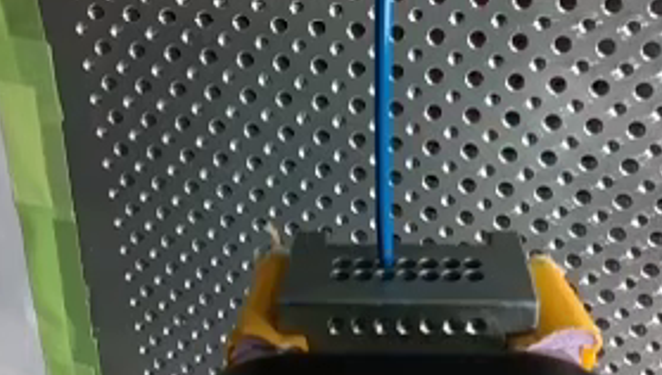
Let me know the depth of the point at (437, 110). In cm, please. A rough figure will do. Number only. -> 37
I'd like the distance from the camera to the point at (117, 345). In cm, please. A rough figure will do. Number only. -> 51
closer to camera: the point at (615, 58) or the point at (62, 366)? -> point at (615, 58)
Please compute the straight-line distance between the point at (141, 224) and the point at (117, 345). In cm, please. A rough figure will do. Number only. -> 11
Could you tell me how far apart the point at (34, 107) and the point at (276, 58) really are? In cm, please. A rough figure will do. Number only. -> 15
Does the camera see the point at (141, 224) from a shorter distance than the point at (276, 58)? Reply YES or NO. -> NO
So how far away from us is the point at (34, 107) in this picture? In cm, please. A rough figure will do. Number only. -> 43
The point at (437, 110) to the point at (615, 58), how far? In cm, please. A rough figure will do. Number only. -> 9
